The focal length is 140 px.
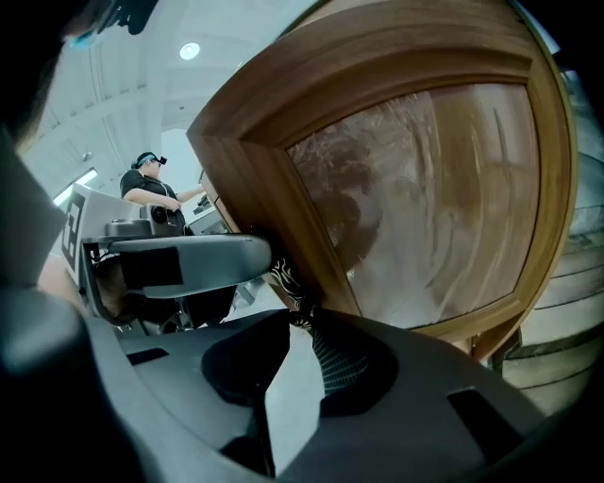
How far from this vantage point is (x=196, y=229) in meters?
0.840

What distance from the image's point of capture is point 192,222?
819 mm

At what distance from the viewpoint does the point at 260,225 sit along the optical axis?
103 mm

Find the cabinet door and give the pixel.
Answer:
(425, 189)
